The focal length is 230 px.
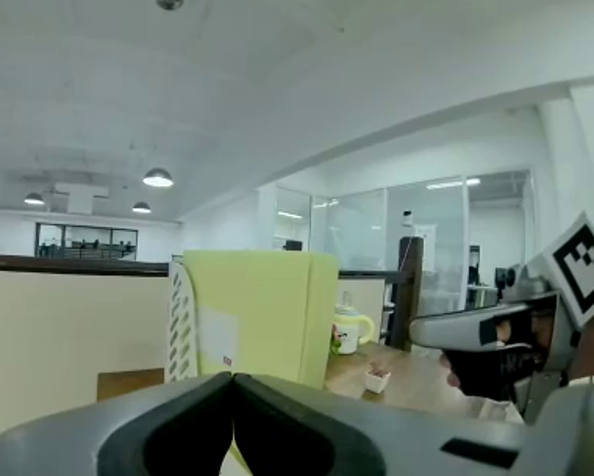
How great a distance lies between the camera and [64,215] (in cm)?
381.8

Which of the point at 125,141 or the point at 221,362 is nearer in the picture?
the point at 221,362

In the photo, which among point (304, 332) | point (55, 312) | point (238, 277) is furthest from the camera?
point (55, 312)

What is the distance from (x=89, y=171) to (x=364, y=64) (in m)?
5.397

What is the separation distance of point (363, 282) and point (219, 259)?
0.978 metres

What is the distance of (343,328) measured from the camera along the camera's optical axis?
2.658 ft

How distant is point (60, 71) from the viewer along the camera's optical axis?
172.9cm

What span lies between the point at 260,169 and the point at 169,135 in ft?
6.388

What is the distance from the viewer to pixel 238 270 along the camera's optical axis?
0.722ft

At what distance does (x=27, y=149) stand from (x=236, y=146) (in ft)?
13.639

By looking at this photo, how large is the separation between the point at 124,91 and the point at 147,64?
2.007 ft

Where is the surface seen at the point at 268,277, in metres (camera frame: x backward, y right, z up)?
(-0.194, -0.023, -0.033)

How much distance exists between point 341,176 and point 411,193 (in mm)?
1242

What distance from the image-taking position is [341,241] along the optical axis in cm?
443.8

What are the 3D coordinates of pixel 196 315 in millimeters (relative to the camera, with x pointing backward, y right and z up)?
(-261, -121, -96)

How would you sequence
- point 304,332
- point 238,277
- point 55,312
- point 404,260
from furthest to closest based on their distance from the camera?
point 404,260, point 55,312, point 238,277, point 304,332

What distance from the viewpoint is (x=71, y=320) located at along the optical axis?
13.97 inches

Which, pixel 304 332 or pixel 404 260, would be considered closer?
pixel 304 332

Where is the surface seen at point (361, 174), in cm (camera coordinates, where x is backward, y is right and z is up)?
(-413.6, 112.4, 107.5)

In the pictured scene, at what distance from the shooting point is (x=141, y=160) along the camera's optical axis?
4.084 m

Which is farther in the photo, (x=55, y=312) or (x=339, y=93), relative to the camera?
(x=339, y=93)

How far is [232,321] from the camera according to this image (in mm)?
217

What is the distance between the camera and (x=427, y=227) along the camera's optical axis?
3.525 m
